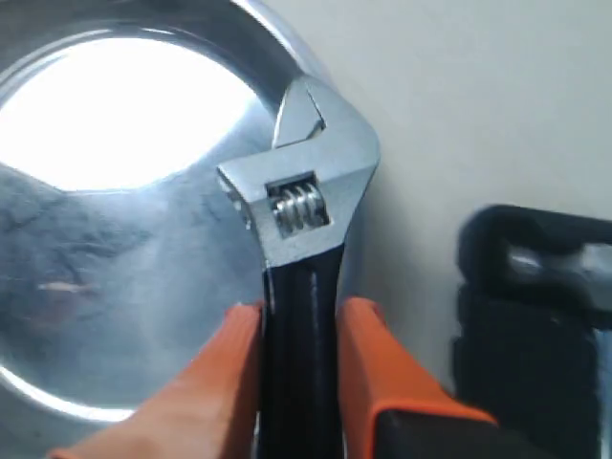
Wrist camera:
* **lens-to-point at [15, 20] distance:** 222 millimetres
* **estimated depth of the point at [28, 262]:** 225 millimetres
* **the point at [469, 185] observed depth:** 229 millimetres
* **the point at [513, 85] distance from lens:** 235 millimetres
